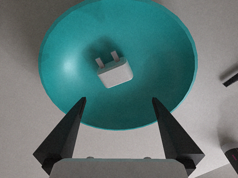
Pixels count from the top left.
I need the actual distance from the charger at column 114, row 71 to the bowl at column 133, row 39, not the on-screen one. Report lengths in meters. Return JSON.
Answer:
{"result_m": 0.046}
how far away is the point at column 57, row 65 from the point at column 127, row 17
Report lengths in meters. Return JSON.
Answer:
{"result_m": 0.101}
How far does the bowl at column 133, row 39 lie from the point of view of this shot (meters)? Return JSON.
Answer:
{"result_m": 0.160}
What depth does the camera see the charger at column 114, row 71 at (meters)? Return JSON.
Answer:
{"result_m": 0.164}
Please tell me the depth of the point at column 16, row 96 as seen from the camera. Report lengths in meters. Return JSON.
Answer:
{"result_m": 0.222}
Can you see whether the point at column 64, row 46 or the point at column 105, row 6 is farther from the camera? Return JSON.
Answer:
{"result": "point at column 64, row 46"}
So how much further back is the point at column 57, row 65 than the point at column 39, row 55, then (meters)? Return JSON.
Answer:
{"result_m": 0.028}
